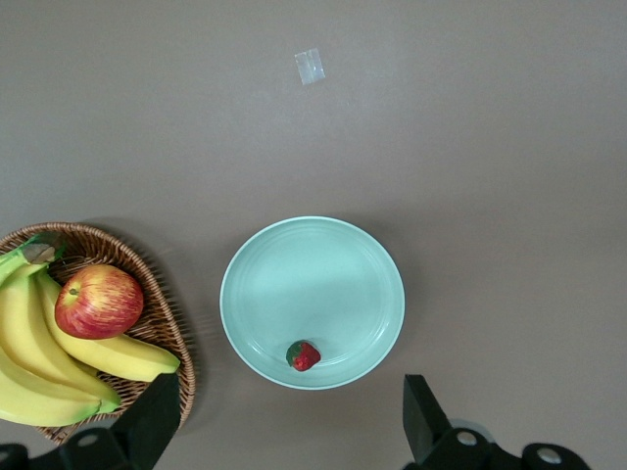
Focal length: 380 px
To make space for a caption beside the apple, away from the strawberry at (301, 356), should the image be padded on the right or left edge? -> left
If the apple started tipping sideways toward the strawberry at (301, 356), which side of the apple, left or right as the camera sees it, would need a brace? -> right
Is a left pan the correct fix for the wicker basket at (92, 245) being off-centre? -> yes
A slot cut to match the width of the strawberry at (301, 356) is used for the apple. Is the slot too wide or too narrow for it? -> too narrow
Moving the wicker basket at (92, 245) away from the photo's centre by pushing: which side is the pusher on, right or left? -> right
